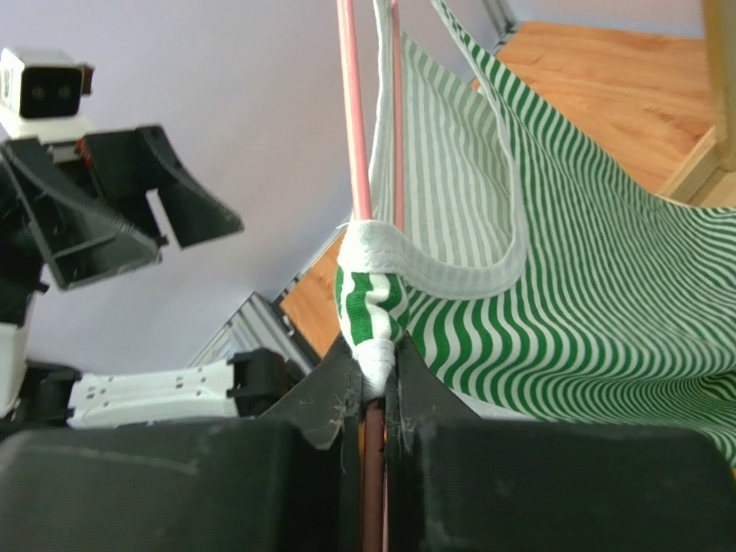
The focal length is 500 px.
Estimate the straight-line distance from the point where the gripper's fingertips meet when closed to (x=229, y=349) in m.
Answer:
0.838

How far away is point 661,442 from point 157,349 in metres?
1.005

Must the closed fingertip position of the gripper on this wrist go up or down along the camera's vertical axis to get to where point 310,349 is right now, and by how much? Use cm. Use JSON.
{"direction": "down", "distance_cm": 10.6}

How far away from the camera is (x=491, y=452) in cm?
3.3

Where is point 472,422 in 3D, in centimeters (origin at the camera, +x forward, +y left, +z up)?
(3.4, -0.7, -1.0)

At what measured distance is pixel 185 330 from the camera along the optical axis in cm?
94.8

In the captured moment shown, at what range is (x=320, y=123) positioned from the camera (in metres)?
0.888

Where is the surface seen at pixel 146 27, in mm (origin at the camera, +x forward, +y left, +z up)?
(690, 309, 347)

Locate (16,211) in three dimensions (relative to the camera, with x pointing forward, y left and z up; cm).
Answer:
(39.7, 28.0, 5.2)

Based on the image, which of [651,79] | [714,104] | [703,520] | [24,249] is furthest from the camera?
[651,79]

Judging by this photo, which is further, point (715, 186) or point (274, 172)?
point (274, 172)

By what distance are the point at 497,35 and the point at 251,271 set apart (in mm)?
681

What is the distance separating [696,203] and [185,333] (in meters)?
0.852

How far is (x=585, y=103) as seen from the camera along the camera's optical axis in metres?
0.736

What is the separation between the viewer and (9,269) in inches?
16.59

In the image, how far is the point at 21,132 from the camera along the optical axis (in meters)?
0.342

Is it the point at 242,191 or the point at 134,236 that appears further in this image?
the point at 242,191

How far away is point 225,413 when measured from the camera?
2.067ft

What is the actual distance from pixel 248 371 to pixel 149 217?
0.988 ft

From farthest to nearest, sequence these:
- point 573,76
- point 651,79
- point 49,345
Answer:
point 49,345 > point 573,76 > point 651,79

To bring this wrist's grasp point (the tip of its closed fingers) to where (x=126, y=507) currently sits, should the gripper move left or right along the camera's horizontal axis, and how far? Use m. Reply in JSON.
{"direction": "left", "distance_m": 0.019}

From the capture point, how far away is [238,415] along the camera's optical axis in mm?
631

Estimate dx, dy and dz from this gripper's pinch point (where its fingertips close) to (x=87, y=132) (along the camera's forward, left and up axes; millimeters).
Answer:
(229, 217, 126)

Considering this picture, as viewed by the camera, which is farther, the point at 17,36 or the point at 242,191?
the point at 242,191

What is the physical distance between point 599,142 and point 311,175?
0.494 metres

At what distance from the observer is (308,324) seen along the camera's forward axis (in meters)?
0.850

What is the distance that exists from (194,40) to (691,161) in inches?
26.86
